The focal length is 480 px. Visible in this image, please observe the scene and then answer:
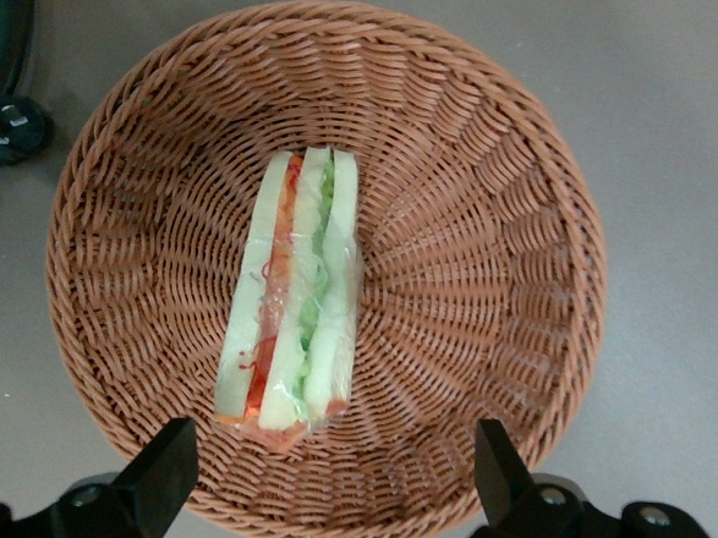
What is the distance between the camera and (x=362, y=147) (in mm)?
270

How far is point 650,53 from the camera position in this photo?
258 mm

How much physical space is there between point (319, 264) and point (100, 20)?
215 millimetres

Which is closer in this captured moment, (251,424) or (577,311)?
(251,424)

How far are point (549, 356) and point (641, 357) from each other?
0.283 feet

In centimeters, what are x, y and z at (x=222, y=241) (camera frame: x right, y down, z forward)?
(-8.2, -1.7, 28.9)

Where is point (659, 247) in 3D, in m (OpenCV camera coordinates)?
(0.179, -0.013, 0.275)

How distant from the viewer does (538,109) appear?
0.712 feet

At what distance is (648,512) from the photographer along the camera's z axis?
0.308ft

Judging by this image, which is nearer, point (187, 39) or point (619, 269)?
point (187, 39)

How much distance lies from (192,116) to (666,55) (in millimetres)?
264

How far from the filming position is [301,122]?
272 millimetres

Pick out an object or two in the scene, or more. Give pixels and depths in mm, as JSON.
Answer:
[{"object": "sandwich", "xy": [297, 305], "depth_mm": 200}, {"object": "basket", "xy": [519, 256], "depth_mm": 264}]

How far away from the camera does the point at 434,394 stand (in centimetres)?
28.8

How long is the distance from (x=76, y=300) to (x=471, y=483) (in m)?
0.240

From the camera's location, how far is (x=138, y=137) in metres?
0.254

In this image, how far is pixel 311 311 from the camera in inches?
7.86

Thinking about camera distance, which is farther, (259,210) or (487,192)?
(487,192)
